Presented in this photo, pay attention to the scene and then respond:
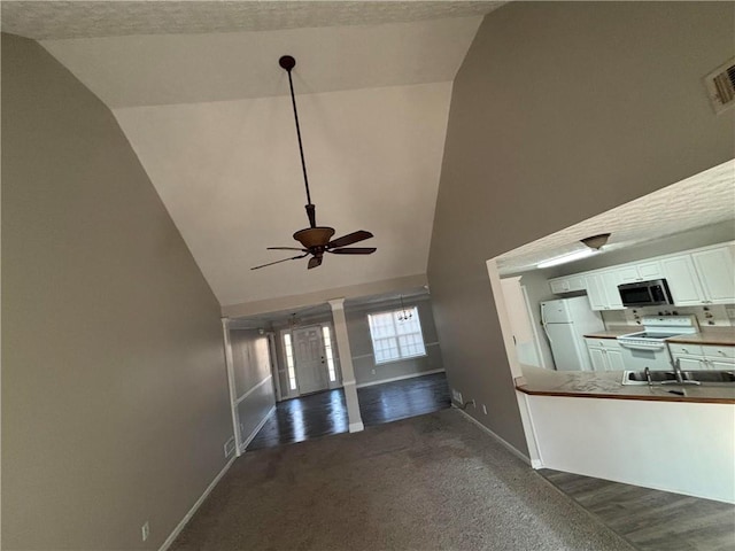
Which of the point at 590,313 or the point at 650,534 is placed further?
the point at 590,313

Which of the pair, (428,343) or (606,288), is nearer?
(606,288)

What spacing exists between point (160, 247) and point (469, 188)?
352 cm

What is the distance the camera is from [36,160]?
1898mm

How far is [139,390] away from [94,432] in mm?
547

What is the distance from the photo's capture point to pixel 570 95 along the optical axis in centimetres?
176

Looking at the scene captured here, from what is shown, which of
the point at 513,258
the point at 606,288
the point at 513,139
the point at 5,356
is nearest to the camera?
the point at 5,356

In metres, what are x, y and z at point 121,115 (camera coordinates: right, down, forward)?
(-2.33, -1.51, 2.73)

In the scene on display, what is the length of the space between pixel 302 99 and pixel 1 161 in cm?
218

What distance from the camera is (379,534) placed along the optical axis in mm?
2422

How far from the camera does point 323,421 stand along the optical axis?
5930mm

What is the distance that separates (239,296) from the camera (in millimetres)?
4879

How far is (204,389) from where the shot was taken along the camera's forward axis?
12.7 feet

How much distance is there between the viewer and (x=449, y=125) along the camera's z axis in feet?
10.6

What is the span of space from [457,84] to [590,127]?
1620mm

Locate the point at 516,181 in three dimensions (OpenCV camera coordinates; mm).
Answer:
(1261, -793, 2453)

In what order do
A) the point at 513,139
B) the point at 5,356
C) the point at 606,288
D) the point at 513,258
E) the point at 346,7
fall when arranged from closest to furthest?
the point at 5,356
the point at 346,7
the point at 513,139
the point at 513,258
the point at 606,288

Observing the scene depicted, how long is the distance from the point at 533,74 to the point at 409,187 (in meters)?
1.98

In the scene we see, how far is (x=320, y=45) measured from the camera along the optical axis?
2377 mm

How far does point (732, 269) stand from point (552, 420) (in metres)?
2.71

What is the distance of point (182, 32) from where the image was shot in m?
2.04

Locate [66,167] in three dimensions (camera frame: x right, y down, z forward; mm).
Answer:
(-2226, -801, 2137)

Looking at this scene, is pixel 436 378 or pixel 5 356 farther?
pixel 436 378
